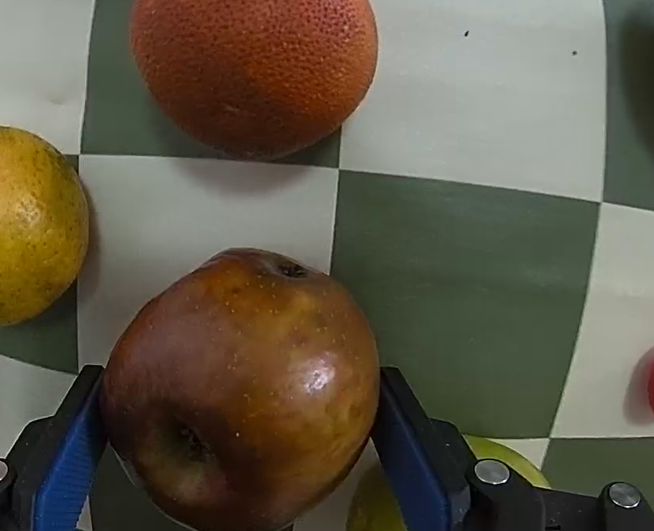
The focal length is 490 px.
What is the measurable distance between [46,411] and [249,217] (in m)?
0.105

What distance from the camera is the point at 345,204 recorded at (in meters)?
0.130

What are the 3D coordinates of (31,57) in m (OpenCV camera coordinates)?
(-0.094, -0.069, 0.126)

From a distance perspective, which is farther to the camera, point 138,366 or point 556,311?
point 556,311

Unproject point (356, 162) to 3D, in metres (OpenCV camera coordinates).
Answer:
(0.008, -0.027, 0.128)

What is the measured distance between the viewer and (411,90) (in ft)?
0.407

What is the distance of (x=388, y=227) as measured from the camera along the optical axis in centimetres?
13.1

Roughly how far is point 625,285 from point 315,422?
10.8cm

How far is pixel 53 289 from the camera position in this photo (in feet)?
0.360

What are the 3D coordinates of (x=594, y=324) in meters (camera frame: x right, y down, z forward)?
(0.083, 0.018, 0.132)

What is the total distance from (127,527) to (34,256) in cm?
11.8

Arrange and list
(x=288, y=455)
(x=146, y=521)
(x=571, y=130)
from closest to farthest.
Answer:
(x=288, y=455), (x=571, y=130), (x=146, y=521)

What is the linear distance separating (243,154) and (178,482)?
68 millimetres

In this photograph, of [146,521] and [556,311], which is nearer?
[556,311]

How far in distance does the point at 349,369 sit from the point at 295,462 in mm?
20

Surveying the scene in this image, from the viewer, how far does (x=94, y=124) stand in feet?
0.426

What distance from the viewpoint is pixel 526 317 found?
133 mm

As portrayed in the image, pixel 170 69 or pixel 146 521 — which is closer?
pixel 170 69

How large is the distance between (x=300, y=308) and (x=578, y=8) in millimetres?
120

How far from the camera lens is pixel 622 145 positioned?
4.82 inches

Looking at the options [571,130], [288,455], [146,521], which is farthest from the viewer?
[146,521]

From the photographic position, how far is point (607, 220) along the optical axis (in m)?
0.127

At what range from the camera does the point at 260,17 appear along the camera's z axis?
3.00 inches
